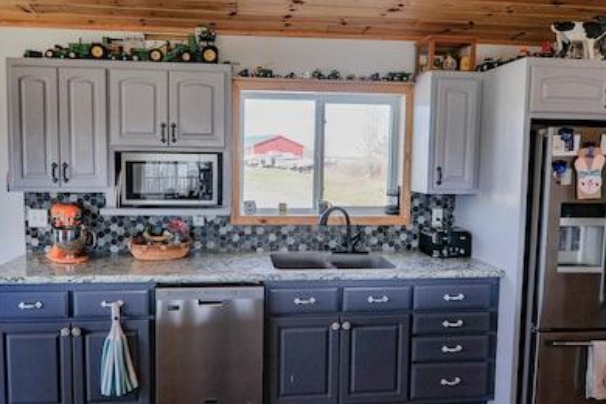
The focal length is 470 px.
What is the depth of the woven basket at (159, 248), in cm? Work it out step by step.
Opposite edges: (128, 249), (190, 250)
Actual size ≈ 39.1 cm
Size in pixels = sqrt((190 - 128)^2 + (250 - 249)^2) = 62 px
Distance from the camera = focal length * actual size / size in pixels = 470 * 39.1 / 62 = 296.4 cm
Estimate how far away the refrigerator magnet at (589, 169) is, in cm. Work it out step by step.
Opposite edges: (589, 146), (589, 200)
Actual size ≈ 28.9 cm
Size in pixels = 200 - 146 = 54 px
Distance from the camera = focal length * actual size / size in pixels = 470 * 28.9 / 54 = 251.5 cm
